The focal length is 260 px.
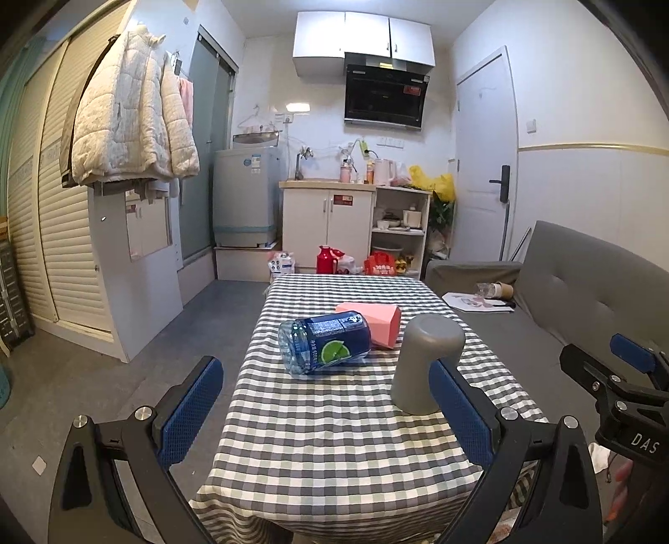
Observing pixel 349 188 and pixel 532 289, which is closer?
pixel 532 289

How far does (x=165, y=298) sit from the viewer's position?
132.8cm

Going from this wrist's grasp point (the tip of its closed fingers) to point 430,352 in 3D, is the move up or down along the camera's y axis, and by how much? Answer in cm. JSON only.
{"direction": "down", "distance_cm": 3.0}

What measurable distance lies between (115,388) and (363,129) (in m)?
2.64

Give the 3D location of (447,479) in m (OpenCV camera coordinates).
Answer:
(0.115, 0.181, 0.171)

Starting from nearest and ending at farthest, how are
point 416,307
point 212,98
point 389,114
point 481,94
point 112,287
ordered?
point 416,307
point 112,287
point 481,94
point 212,98
point 389,114

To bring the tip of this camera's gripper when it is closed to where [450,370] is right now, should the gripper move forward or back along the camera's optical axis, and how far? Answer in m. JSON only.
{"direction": "back", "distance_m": 0.038}

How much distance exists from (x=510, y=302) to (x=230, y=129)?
8.675 feet

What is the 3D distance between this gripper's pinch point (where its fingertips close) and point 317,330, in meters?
0.18

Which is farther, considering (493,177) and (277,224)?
(277,224)

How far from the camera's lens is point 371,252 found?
214.9 centimetres

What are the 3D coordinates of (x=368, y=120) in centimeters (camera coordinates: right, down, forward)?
(39.8, -149.7, 194.8)

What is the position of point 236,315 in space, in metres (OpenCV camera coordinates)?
(-0.546, 0.178, 1.530)

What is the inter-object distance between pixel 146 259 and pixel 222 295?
73.4 cm

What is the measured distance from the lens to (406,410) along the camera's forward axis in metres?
0.26

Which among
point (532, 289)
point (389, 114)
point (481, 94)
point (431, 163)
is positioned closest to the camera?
point (532, 289)

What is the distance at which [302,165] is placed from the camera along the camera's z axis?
219.4cm

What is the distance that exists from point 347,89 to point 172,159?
1697 mm

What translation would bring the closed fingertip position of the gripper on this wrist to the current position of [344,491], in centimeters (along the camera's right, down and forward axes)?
(1.7, 14.2, 4.0)

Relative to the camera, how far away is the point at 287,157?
2.16 meters

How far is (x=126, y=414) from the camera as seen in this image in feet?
2.22

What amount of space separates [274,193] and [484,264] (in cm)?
163.0

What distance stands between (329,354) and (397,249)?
6.310 feet

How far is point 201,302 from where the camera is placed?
1.65 meters

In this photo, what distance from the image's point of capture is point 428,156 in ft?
6.94

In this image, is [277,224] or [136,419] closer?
[136,419]

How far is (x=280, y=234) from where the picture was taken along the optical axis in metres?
2.17
